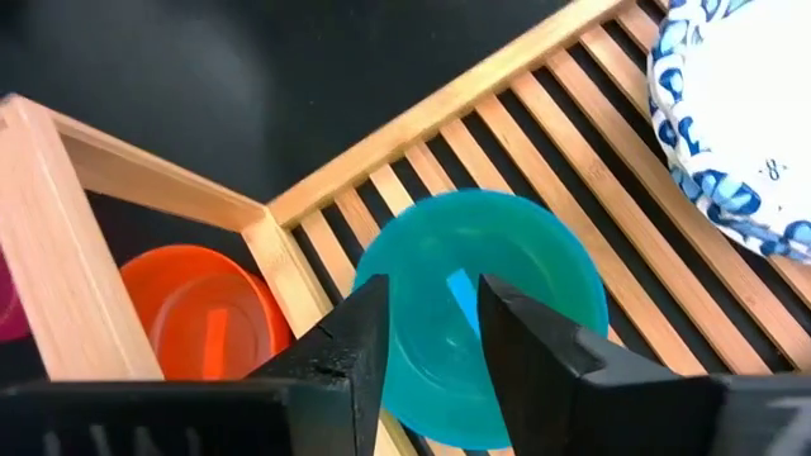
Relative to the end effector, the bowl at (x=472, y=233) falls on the right.
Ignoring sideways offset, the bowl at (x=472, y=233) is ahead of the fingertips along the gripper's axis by ten centimetres.
